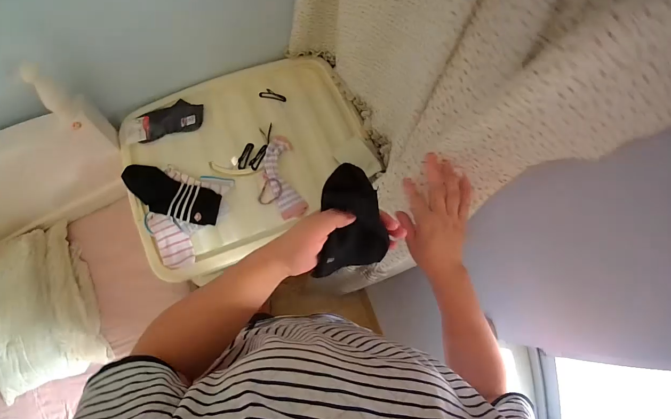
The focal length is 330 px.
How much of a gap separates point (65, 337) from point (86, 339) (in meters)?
0.080

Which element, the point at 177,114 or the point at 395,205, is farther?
the point at 177,114

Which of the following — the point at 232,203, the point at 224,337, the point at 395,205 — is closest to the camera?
the point at 224,337

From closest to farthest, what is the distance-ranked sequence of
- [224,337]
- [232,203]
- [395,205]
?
[224,337]
[395,205]
[232,203]

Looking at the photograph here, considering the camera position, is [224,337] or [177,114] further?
[177,114]

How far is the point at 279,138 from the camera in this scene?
0.707 metres

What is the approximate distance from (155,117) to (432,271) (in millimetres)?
685

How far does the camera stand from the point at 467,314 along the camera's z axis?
1.249 ft

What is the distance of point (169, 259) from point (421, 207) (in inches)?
20.07

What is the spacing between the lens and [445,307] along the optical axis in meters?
0.406

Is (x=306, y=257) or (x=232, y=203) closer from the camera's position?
(x=306, y=257)

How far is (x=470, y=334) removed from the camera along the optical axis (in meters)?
0.371

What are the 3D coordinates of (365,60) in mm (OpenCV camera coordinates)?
(68, -302, 616)

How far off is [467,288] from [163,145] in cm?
68.5

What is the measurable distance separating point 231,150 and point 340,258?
446 millimetres

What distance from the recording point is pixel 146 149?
0.667 meters

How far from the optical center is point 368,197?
34.0cm

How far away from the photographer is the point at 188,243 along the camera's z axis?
627 millimetres

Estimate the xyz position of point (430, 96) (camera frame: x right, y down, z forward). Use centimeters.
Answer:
(12.8, -15.0, 40.5)

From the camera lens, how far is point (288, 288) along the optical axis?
1.225 metres

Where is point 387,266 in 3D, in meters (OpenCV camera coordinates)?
(0.102, 0.110, 0.627)

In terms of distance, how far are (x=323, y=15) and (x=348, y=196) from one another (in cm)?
50.9

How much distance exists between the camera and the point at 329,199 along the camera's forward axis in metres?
0.342
